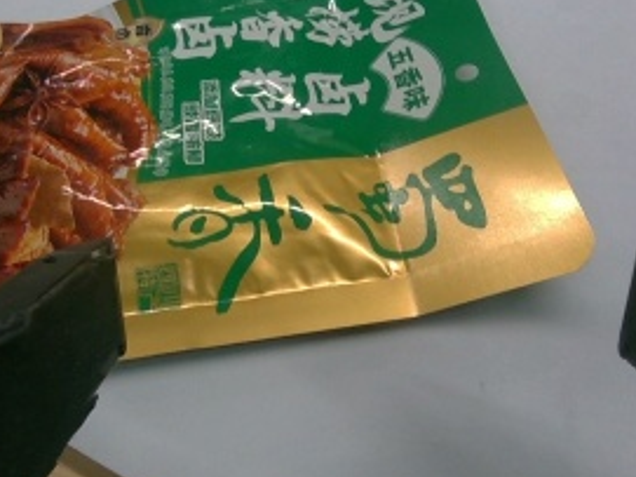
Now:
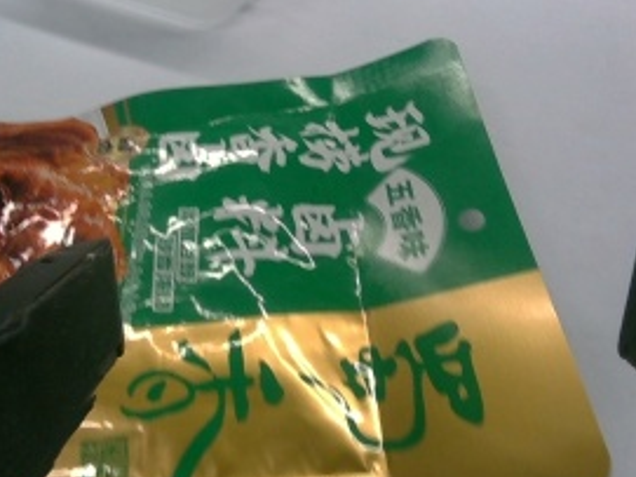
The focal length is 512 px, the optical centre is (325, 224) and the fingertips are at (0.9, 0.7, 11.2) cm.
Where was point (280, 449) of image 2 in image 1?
[312, 264]
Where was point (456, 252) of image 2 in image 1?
[454, 99]
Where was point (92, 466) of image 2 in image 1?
[148, 287]
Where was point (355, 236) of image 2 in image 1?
[362, 96]
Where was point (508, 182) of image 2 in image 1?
[497, 39]
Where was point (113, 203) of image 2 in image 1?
[137, 80]
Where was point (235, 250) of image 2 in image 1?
[255, 112]
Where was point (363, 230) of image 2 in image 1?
[369, 91]
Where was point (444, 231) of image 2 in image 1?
[443, 84]
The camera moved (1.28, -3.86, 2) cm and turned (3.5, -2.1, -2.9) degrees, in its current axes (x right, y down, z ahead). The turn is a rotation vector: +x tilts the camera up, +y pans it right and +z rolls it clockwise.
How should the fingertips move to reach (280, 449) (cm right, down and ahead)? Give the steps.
Same point in image 1: (312, 264)
Lens distortion: small
With the camera's turn undone = (312, 264) rotated by (-3.5, 2.1, 2.9) degrees = (328, 295)
Shift in y = 295 − 449 = -154 px
Pixels from centre = 295 − 224 = 71 px
Depth = (focal length × move down − pixels from centre × move ahead) / shift = (512 × (-3.86) − 71 × 2) / (-154) = (-1976.32 − 142) / (-154) = -2118.32 / (-154) = 13.8 cm
Right of the camera = (x − centre x) × depth / focal length = (280 − 325) × 13.8 / 512 = -1.2 cm
Down from the camera = (y − centre y) × depth / focal length = (449 − 224) × 13.8 / 512 = 6.1 cm
From the fingertips = (right, down, depth) − fingertips = (-1.2, 6.1, 13.8) − (0.9, 0.7, 11.2) = (-2.1, 5.4, 2.6) cm
Between the fingers? no
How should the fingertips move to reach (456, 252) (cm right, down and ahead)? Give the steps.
Same point in image 1: (454, 99)
Lens distortion: small
With the camera's turn undone = (454, 99) rotated by (-3.5, 2.1, 2.9) degrees = (478, 138)
Shift in y = 138 − 252 = -114 px
Pixels from centre = 138 − 224 = -86 px
Depth = (focal length × move down − pixels from centre × move ahead) / shift = (512 × (-3.86) − (-86) × 2) / (-114) = (-1976.32 − (-172)) / (-114) = -1804.32 / (-114) = 15.8 cm
Right of the camera = (x − centre x) × depth / focal length = (456 − 325) × 15.8 / 512 = 4.0 cm
Down from the camera = (y − centre y) × depth / focal length = (252 − 224) × 15.8 / 512 = 0.9 cm
From the fingertips = (right, down, depth) − fingertips = (4.0, 0.9, 15.8) − (0.9, 0.7, 11.2) = (3.1, 0.2, 4.6) cm
Between the fingers? no
